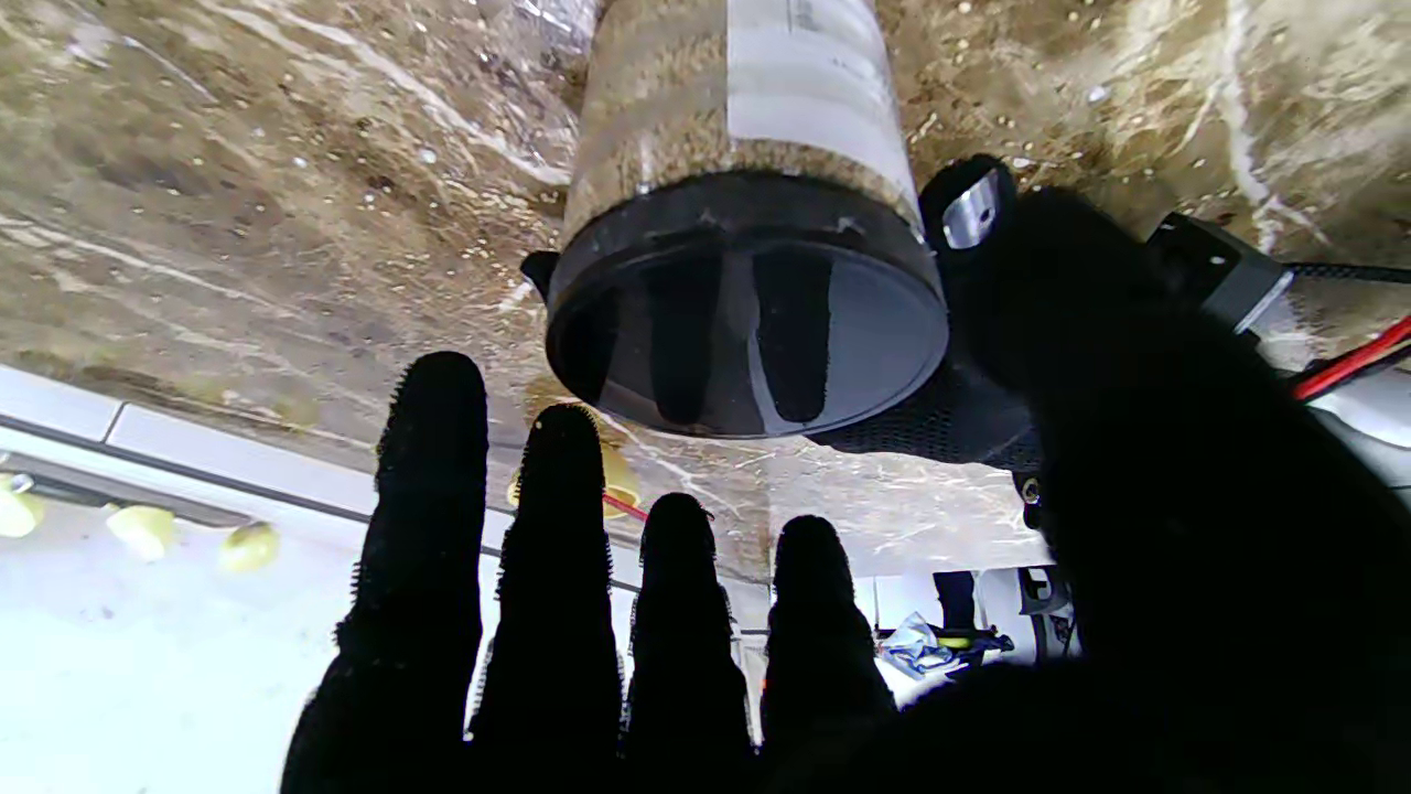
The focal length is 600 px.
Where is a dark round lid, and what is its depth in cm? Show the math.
Location: (746, 304)
Edge pixels: (549, 306), (944, 306)
Apparent size = 944 - 549 = 395 px
True size: about 6.0 cm
Depth = focal length * true size / apparent size = 600 * 6.0 / 395 = 9.1 cm
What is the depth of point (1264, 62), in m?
0.160
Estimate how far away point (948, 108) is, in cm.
17.9
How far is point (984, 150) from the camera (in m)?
0.192
